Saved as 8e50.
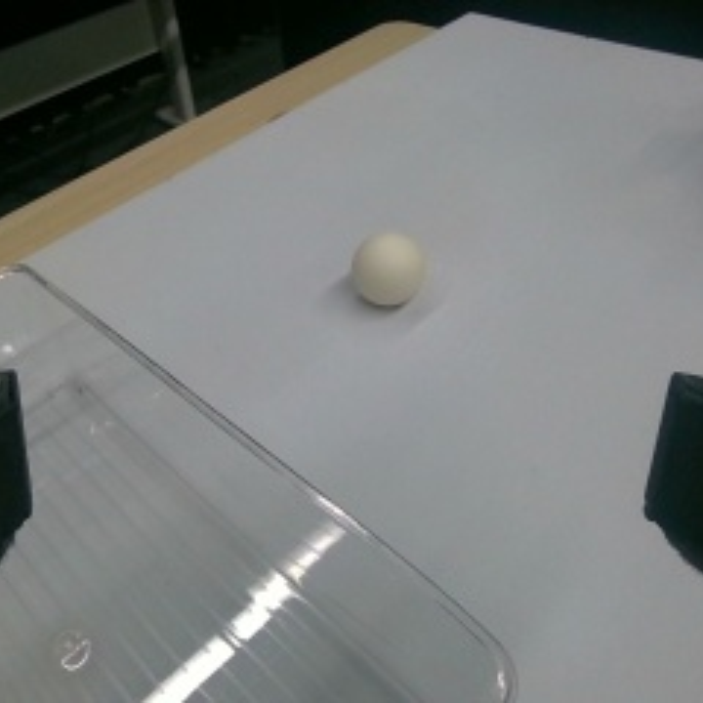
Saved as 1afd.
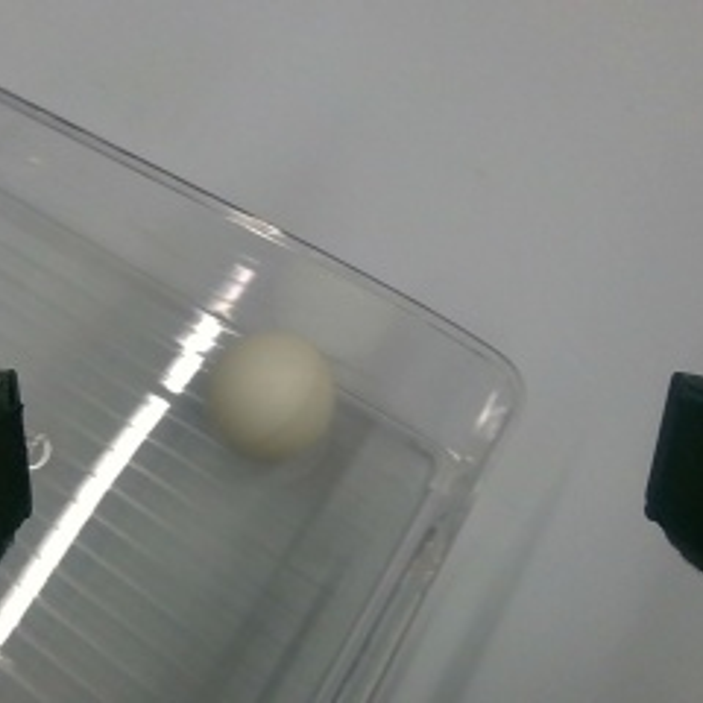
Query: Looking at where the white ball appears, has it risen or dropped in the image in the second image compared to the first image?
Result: dropped
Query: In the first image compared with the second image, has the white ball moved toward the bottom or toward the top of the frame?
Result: toward the top
